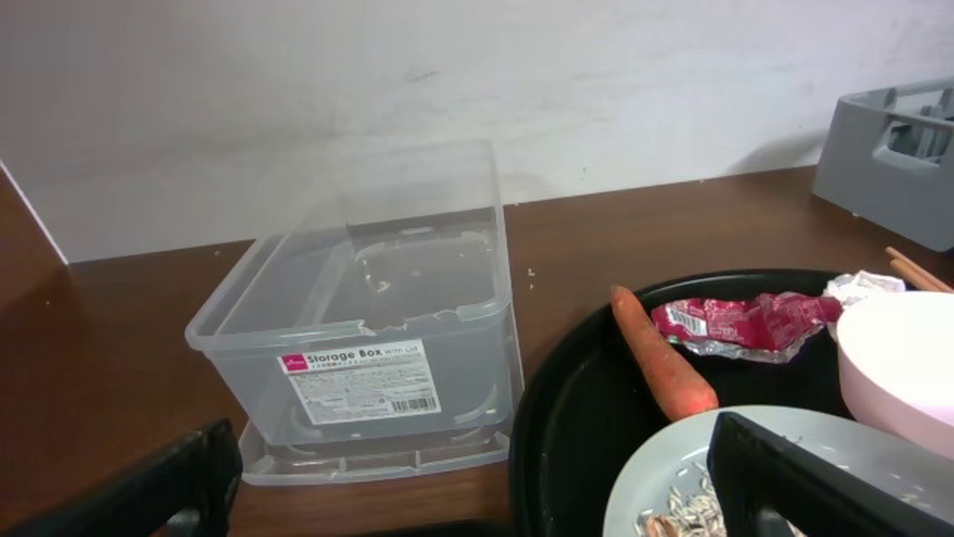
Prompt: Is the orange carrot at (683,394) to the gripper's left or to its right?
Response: Right

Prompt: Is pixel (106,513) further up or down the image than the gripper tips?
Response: Down

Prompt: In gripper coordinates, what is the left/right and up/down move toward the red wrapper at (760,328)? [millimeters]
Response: Right by 201 millimeters and down by 116 millimeters

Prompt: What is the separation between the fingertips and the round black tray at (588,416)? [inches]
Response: 9.4 inches

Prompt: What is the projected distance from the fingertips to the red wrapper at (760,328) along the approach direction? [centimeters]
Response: 21.9 centimeters

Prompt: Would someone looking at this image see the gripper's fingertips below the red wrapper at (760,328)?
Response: Yes

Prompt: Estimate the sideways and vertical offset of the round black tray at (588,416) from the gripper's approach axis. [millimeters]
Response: Right by 71 millimeters and down by 152 millimeters

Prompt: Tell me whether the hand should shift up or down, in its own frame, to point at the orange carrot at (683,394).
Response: Down

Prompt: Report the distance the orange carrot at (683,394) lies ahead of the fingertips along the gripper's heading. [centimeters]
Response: 15.4 centimeters

